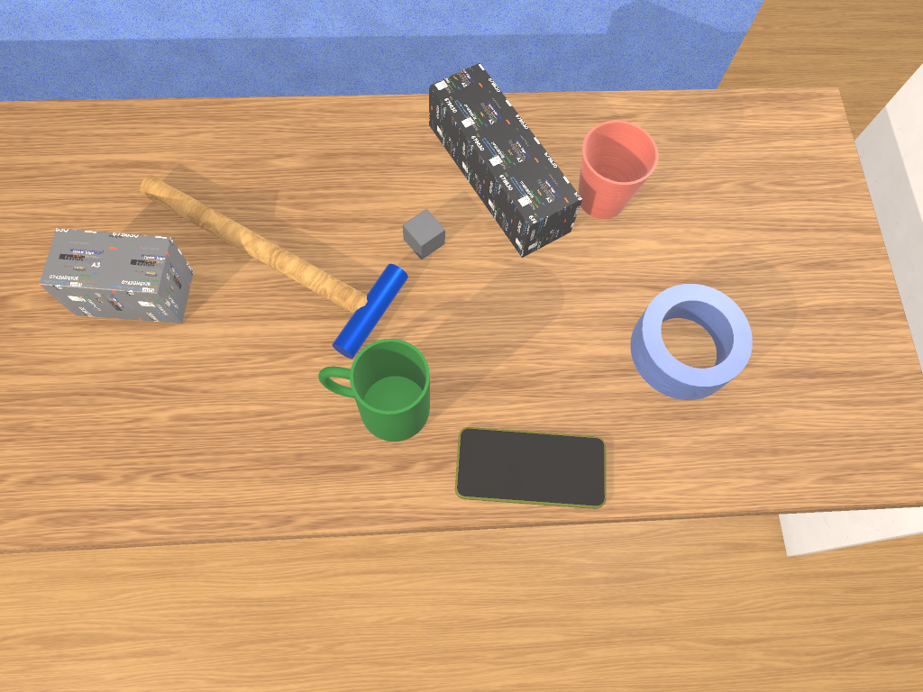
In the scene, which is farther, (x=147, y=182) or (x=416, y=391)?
(x=147, y=182)

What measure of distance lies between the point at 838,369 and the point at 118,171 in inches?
33.33

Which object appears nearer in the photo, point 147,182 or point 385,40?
point 147,182

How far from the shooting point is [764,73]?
5.599ft

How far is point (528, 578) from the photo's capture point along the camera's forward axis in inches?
50.44

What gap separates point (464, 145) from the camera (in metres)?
0.816

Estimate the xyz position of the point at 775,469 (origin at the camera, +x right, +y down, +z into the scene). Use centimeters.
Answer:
(32.6, 12.8, 75.4)

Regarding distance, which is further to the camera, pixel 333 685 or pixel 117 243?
pixel 333 685

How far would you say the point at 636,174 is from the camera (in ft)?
2.708

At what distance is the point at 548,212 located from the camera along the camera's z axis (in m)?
0.770

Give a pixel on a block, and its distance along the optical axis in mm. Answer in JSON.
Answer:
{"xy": [424, 234], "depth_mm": 797}

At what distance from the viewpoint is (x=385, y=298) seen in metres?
0.779

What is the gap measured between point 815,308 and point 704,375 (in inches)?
7.49

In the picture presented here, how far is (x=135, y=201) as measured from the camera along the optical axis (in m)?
0.835

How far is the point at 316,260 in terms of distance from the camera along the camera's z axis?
0.818 metres

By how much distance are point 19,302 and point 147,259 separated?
18.0 cm

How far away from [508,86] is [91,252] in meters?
0.822

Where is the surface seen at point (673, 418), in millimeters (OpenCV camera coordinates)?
(224, 77, 769)
